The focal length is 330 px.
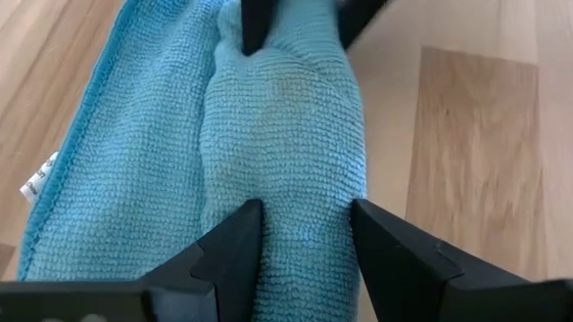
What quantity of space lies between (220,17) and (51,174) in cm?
9.4

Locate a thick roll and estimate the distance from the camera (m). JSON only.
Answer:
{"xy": [286, 124], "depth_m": 0.113}

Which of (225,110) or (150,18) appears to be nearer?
(225,110)

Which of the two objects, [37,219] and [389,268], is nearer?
[389,268]

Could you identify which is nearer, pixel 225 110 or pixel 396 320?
pixel 396 320

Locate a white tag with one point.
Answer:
(41, 181)

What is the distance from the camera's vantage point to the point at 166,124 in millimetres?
129

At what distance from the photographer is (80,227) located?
0.115m

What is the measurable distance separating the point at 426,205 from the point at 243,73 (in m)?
0.084

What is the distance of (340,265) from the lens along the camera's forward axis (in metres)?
0.101

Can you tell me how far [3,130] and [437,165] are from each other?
0.182 metres

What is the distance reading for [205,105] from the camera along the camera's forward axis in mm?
130

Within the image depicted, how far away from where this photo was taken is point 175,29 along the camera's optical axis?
145 mm

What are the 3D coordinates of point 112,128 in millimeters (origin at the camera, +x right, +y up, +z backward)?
(-71, 13, -131)

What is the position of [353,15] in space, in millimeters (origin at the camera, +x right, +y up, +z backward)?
(26, 56, -129)

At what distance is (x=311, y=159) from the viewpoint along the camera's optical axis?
0.107 m

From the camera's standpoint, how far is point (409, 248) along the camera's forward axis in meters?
0.071

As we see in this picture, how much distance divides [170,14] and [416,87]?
0.113 metres

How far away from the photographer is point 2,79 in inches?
5.68
